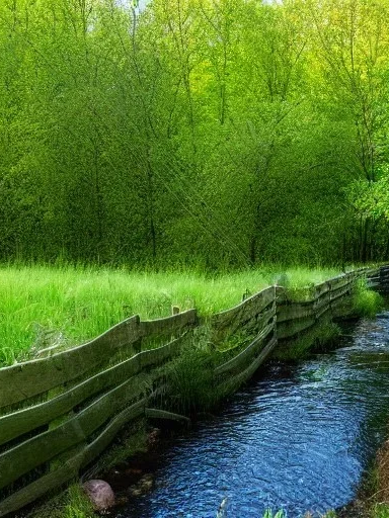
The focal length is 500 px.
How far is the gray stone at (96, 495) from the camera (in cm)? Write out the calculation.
Edge pixels: (91, 479), (107, 509)
Actual span: about 25.0 cm
Apparent span = sqrt((107 - 91)^2 + (509 - 479)^2) = 34 px
Depth = focal length * actual span / apparent span = 500 * 25.0 / 34 = 367.6 cm
